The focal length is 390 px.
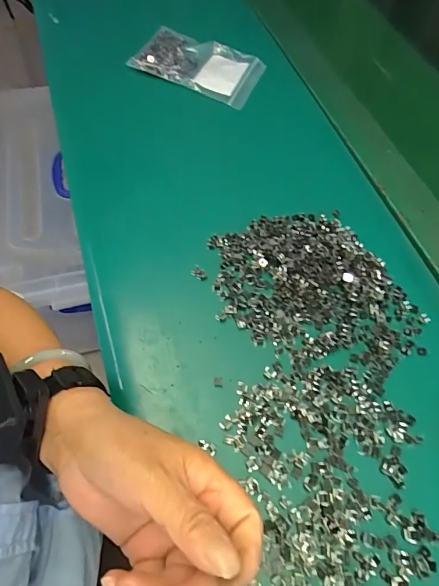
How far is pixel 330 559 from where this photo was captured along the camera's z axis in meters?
0.245

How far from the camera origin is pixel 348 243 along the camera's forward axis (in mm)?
359

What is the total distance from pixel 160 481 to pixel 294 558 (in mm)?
110

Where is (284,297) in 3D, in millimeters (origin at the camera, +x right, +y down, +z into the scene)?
(56, 4, 335)

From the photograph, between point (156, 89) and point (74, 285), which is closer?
point (156, 89)

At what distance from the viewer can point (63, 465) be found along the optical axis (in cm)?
23.1

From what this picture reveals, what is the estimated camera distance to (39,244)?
0.775m

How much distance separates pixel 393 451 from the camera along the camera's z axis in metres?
0.280

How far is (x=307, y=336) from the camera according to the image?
31.8 cm

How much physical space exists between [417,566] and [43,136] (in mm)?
970

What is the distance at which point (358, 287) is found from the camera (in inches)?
13.39

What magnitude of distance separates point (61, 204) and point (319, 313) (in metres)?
0.728

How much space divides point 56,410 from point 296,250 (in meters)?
0.231

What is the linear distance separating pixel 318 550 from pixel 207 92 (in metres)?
0.465

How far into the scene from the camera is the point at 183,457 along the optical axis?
22.1cm

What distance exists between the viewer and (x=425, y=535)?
0.837ft

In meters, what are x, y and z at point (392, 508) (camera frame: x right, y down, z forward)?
(0.117, 0.145, 0.262)

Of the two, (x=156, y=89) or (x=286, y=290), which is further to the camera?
(x=156, y=89)

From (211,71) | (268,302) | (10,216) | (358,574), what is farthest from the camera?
(10,216)

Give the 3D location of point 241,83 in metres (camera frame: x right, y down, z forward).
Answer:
(0.027, -0.256, 0.474)

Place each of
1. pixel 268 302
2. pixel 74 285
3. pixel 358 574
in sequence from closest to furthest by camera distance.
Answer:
pixel 358 574
pixel 268 302
pixel 74 285

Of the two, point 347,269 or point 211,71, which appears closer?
point 347,269

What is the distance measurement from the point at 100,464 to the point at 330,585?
160mm
